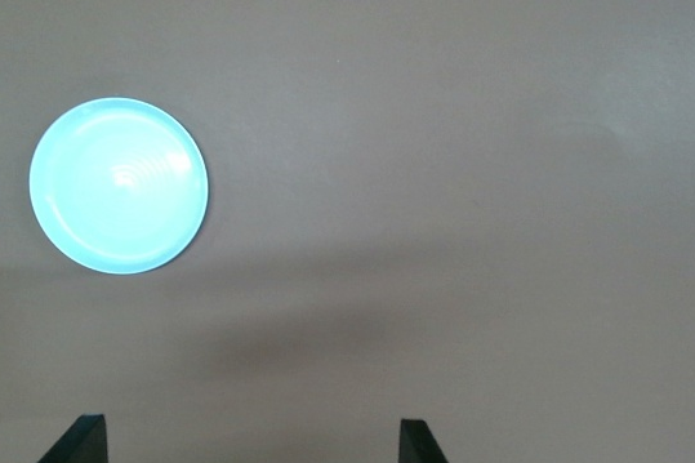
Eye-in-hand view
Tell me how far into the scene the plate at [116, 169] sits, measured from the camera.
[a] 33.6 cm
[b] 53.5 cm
b
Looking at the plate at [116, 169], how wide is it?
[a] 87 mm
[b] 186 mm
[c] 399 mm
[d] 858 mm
b
